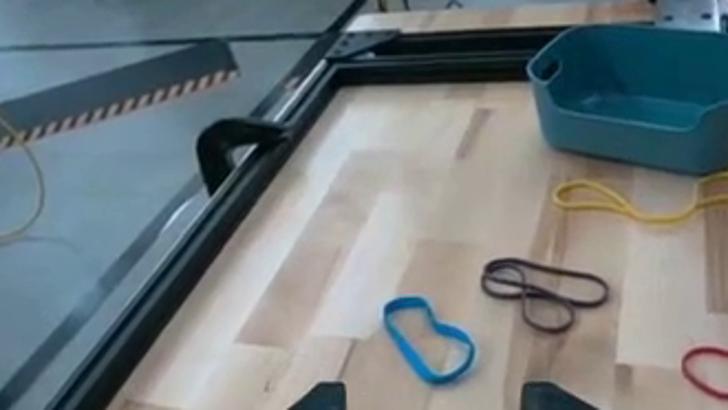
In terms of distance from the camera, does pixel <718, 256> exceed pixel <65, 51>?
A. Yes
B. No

B

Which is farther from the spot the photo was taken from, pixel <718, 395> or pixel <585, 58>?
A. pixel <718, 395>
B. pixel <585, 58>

B

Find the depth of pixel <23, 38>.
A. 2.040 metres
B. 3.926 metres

B

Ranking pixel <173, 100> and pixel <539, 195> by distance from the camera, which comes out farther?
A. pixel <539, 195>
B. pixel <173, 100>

B

